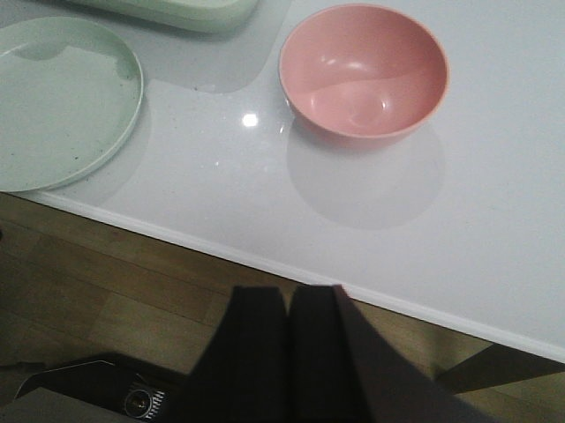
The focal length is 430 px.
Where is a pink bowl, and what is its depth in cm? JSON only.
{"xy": [364, 70], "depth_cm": 38.9}
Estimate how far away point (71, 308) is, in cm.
111.2
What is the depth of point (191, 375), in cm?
7.6
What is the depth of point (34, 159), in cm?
37.2
